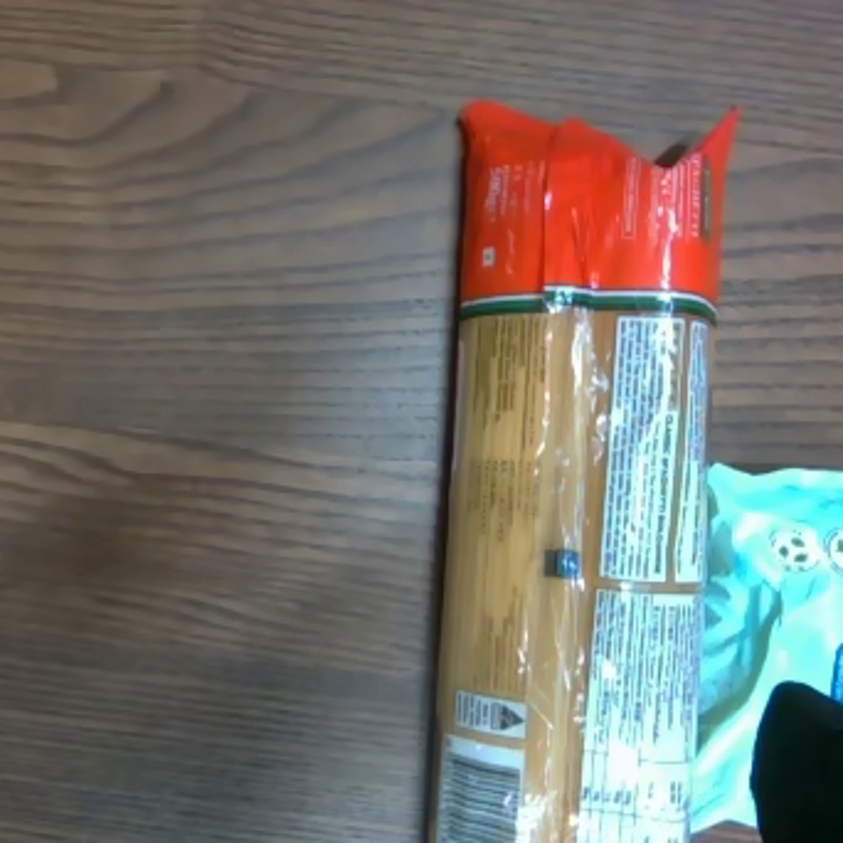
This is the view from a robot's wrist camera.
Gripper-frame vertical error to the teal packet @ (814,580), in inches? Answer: 2.8 inches down
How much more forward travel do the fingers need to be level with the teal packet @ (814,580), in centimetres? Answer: 12.9 centimetres
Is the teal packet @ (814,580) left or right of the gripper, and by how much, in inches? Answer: 5.9 inches right
